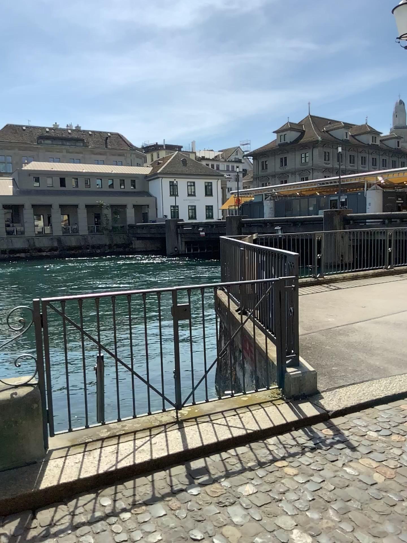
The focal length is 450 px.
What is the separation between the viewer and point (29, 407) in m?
2.94

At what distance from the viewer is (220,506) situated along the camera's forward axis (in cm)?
244

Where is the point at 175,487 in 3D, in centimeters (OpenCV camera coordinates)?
(-17, 128, 265)

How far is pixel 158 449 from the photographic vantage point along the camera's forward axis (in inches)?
122

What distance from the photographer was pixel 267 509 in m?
2.39

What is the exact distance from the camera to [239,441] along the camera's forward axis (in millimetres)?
3174

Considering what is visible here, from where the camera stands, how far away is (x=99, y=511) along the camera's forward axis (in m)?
2.49

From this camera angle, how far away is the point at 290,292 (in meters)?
4.03

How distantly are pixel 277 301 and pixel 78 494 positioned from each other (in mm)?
2189

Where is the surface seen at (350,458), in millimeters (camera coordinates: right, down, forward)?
(911, 1179, 2828)

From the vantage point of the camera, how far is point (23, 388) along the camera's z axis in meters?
2.92

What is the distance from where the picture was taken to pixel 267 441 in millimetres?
3148

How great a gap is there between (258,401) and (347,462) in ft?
3.54

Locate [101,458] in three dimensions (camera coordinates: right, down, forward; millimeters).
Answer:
(-685, 1256, 3014)
